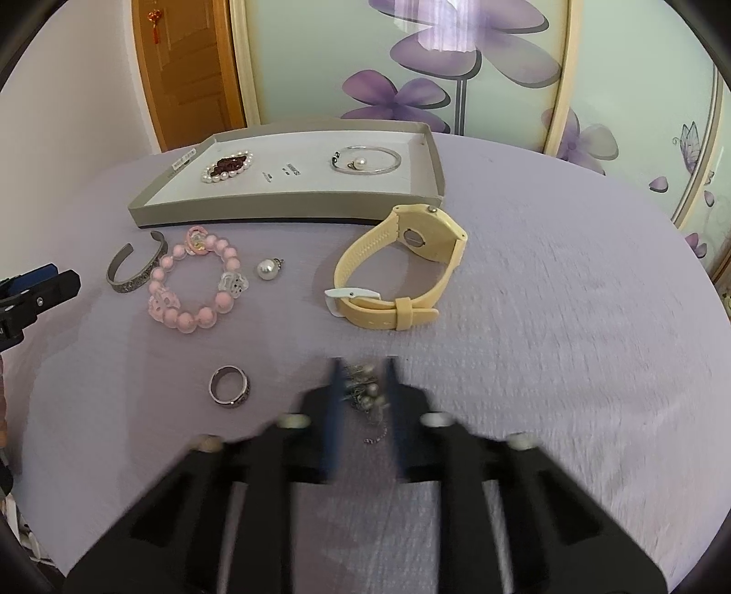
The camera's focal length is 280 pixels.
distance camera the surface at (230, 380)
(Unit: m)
It's roughly 0.126 meters from the lens.
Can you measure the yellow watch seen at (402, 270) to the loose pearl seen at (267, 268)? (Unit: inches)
Roughly 3.2 inches.
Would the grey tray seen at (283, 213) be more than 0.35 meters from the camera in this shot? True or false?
False
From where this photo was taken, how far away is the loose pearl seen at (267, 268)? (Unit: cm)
Estimated at 16.3 centimeters.
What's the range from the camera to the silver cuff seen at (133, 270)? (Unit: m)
I'd estimate 0.180 meters.
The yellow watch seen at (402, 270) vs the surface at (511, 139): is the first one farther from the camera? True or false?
False
